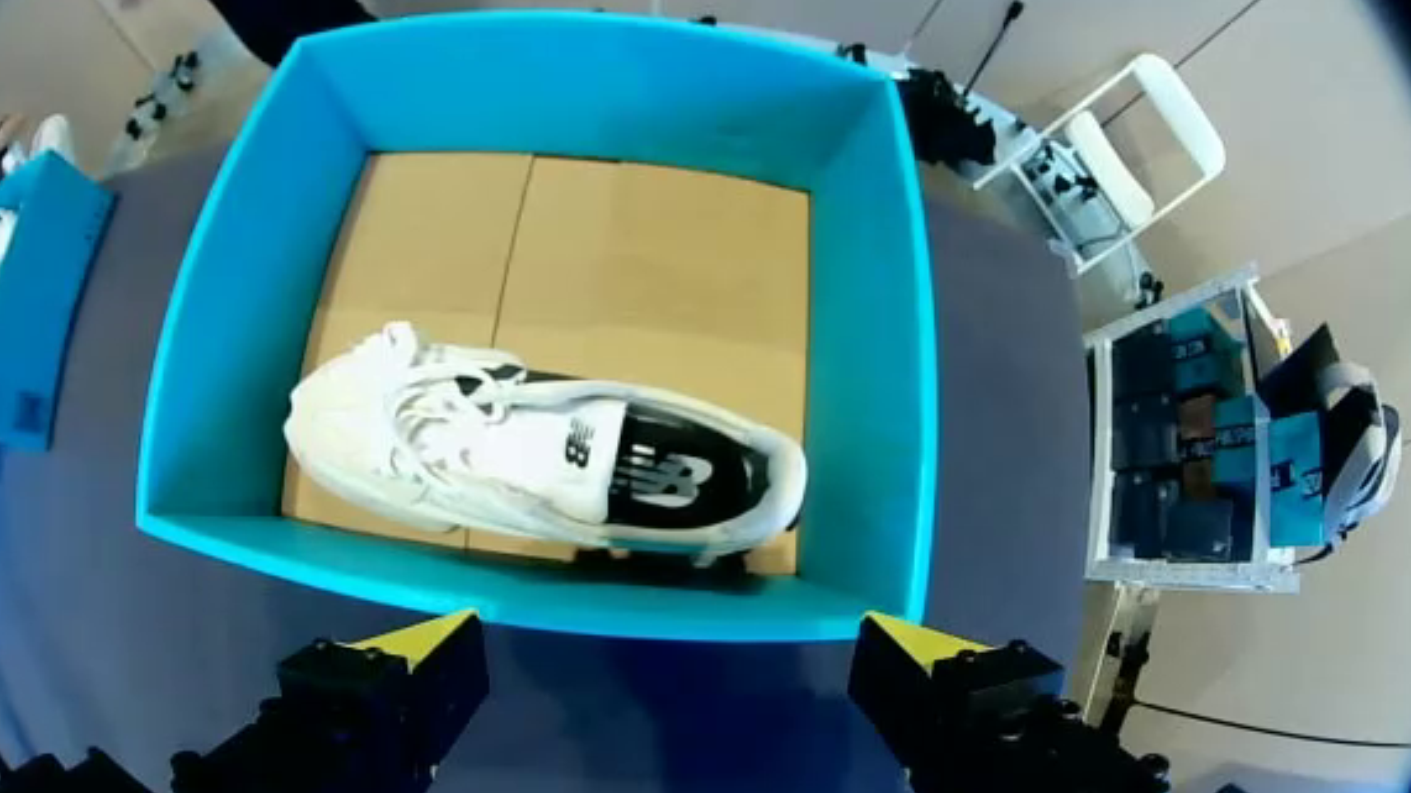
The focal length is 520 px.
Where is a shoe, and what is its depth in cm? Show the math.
Location: (542, 455)
Opposite edges: (524, 537), (565, 379)
Span in the image = √((565 − 524)² + (537 − 379)²) = 163 px
Real span ≈ 7.1 cm
Depth = focal length × real span / span in the image = 520 × 7.1 / 163 = 22.7 cm
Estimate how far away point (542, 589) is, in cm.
21.0
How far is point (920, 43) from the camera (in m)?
1.197
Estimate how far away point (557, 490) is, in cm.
21.2
